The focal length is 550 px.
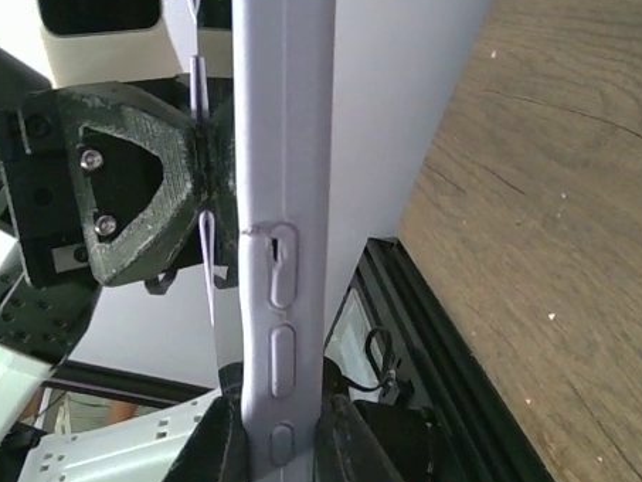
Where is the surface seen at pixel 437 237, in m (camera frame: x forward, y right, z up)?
(0.529, 0.108, 0.004)

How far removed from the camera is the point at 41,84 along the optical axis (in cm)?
24.2

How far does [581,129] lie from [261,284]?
35.8cm

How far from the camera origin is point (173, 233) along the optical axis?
0.151m

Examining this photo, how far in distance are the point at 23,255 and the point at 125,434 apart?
0.261 m

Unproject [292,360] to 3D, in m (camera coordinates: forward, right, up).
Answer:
(0.075, -0.004, -0.016)

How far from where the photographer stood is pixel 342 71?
2.013ft

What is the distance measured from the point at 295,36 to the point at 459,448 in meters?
0.394

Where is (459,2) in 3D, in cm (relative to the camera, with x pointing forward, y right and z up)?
(59.8, 14.8, 25.5)

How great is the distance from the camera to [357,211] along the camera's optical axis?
2.269 feet

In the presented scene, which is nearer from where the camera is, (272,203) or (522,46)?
(272,203)

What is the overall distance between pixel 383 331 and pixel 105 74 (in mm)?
441

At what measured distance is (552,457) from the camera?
33.0cm

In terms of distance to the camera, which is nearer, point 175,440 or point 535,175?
point 175,440

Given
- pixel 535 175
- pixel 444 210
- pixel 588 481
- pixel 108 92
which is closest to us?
pixel 108 92

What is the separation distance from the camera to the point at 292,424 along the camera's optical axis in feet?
0.256

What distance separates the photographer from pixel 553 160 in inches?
15.44

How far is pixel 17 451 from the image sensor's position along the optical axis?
1.345ft

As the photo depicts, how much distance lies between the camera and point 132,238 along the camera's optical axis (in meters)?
0.158

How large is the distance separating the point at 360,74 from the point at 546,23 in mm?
223

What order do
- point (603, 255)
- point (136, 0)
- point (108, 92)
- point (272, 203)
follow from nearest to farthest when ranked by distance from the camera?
point (272, 203) → point (108, 92) → point (136, 0) → point (603, 255)

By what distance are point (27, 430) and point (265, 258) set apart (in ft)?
1.461

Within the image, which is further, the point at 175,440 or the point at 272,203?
the point at 175,440
